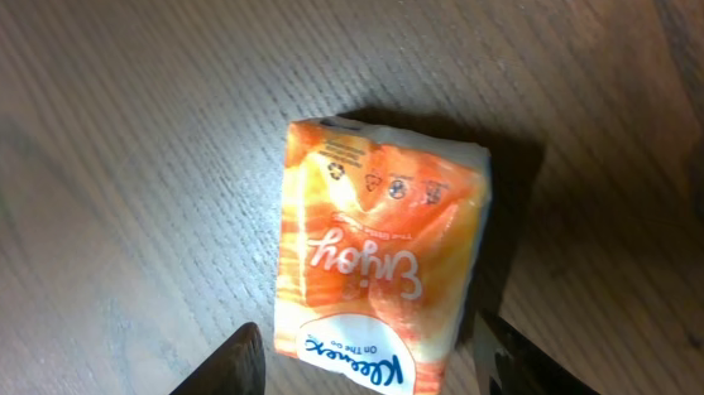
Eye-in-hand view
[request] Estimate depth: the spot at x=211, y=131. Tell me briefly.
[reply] Looks like 15.1 cm.
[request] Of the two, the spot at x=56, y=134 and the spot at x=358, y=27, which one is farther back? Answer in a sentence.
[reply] The more distant is the spot at x=56, y=134.
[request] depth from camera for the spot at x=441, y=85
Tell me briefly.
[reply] 11.8 cm or so.
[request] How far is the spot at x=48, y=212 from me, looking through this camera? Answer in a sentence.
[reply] The spot at x=48, y=212 sits about 19.6 cm away.
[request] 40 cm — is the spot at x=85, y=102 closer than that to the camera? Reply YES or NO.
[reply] YES
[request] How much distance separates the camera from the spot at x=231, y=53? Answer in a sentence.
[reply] The camera is 14.0 cm from the spot at x=231, y=53.
